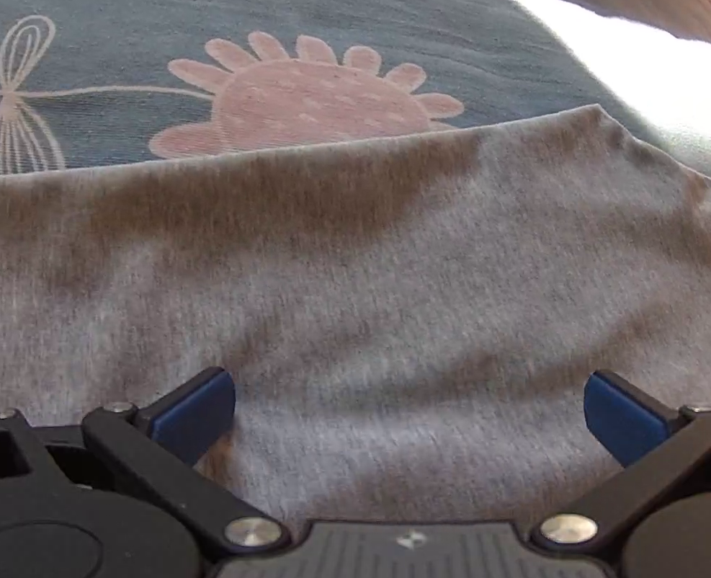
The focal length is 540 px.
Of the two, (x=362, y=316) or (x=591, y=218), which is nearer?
(x=362, y=316)

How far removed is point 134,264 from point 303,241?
5.9 cm

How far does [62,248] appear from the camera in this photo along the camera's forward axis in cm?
16.1

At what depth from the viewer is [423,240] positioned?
0.200 m

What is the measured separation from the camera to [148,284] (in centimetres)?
16.6

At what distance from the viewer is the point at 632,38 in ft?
1.196

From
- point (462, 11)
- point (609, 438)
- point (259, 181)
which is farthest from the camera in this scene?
point (462, 11)

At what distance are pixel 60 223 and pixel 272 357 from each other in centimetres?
8.6

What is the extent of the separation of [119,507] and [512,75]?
302 mm

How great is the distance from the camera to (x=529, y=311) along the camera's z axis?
0.192 metres

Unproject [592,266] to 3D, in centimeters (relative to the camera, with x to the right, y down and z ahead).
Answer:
(10.0, -0.9, 21.1)

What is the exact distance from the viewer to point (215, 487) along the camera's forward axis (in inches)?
2.97

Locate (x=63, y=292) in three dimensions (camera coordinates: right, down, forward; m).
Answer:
(-0.095, 0.003, 0.157)

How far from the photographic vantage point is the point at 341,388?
0.165 m

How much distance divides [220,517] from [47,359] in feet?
0.355

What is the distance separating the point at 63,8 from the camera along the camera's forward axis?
223mm

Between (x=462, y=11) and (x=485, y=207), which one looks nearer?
(x=485, y=207)

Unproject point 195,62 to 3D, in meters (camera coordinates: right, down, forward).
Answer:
(-0.077, -0.103, 0.227)

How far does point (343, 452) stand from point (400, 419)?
0.069ft

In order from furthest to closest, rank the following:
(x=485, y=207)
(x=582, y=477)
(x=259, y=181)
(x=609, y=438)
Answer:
(x=485, y=207) → (x=259, y=181) → (x=582, y=477) → (x=609, y=438)

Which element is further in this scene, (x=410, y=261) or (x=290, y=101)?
(x=290, y=101)

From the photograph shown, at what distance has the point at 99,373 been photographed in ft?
0.483

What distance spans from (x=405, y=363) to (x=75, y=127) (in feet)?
0.526
